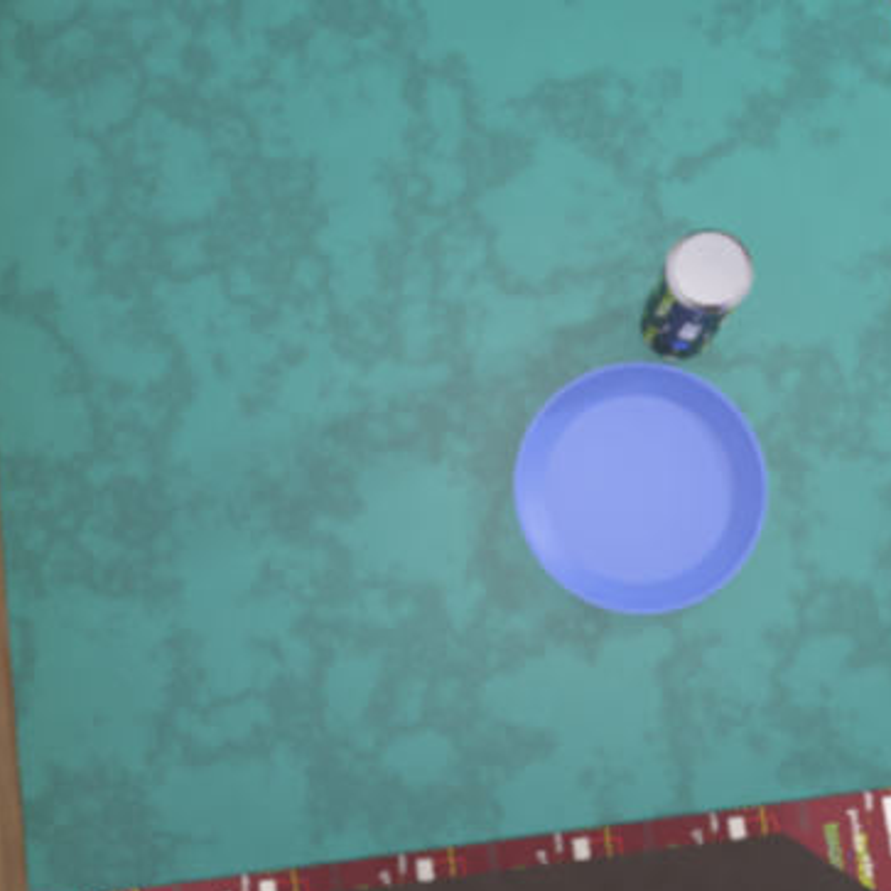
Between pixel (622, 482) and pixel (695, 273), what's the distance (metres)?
~0.174 m
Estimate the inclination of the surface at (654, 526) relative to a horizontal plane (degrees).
~0°
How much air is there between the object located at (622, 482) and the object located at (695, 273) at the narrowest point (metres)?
~0.007 m
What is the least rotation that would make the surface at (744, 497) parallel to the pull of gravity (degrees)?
~62°
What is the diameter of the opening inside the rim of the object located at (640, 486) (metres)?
~0.168 m
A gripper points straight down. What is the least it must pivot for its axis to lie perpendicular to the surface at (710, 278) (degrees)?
~0°
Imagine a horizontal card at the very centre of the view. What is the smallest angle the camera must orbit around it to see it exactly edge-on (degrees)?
~81°
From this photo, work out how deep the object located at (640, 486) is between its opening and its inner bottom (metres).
~0.011 m
